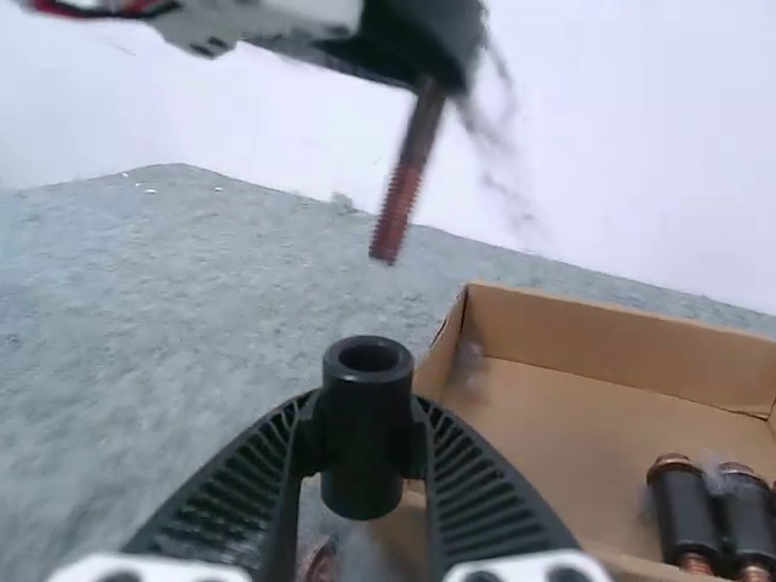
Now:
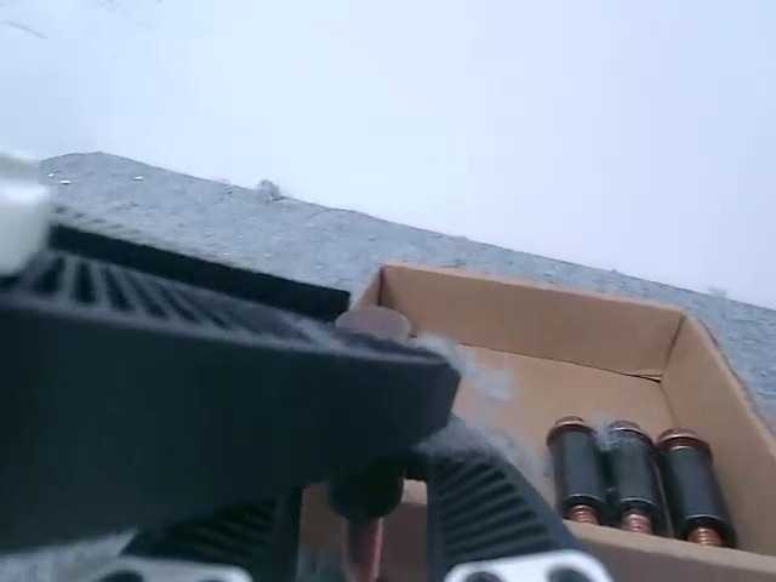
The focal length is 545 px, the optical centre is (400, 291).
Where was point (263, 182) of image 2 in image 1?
[336, 195]
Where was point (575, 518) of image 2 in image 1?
[686, 565]
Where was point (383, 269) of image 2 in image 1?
[468, 288]
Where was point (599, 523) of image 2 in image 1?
[712, 572]
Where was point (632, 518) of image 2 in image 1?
[750, 570]
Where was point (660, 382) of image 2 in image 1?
[768, 421]
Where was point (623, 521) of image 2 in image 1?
[741, 574]
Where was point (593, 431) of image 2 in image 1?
[702, 472]
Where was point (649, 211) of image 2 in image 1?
[747, 234]
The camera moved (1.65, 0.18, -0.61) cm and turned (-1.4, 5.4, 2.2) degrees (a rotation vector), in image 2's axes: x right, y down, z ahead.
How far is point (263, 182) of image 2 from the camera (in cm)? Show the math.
Same point in image 1: (336, 195)
Lens distortion: small
Corrected for the turn = (336, 195) rotated by (1.4, -5.4, -2.2) degrees = (279, 183)
Shift in x = 279 - 263 = 16 px
Pixels from centre = 279 - 400 = -121 px
Depth = (focal length * move right - pixels from centre * move ahead) / shift = (545 * 1.65 - (-121) * (-0.61)) / 16 = (899.25 - 73.81) / 16 = 825.44 / 16 = 51.6 cm
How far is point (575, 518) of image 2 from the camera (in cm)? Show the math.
Same point in image 1: (686, 565)
Lens distortion: small
Corrected for the turn = (686, 565) rotated by (1.4, -5.4, -2.2) degrees = (630, 528)
Shift in x = 630 - 575 = 55 px
Pixels from centre = 630 - 400 = 230 px
Depth = (focal length * move right - pixels from centre * move ahead) / shift = (545 * 1.65 - 230 * (-0.61)) / 55 = (899.25 - (-140.3)) / 55 = 1039.55 / 55 = 18.9 cm
